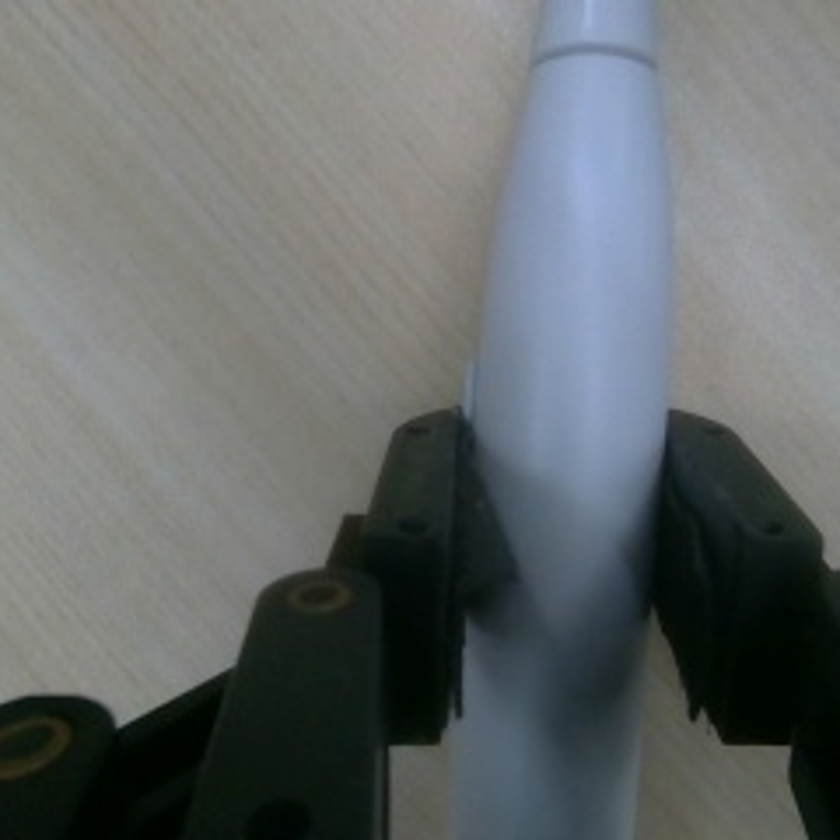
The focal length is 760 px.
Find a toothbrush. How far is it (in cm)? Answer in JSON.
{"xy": [565, 386], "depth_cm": 8.6}
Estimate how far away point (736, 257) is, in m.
0.11
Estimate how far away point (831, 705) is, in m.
0.07
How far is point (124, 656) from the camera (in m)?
0.12
